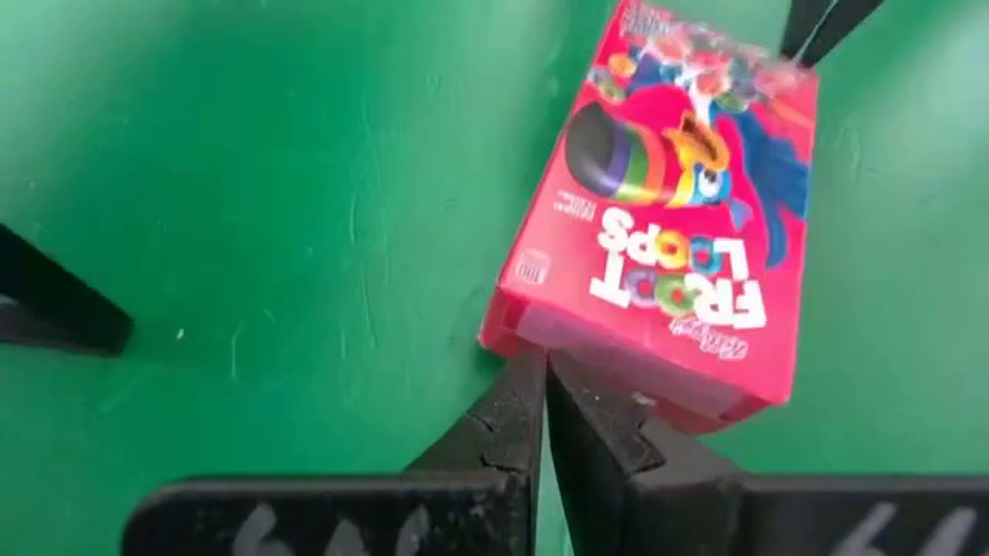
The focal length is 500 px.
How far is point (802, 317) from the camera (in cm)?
17.3
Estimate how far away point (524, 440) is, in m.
0.066
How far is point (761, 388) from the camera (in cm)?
10.8
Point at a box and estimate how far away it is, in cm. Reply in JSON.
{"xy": [654, 271], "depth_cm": 11.6}
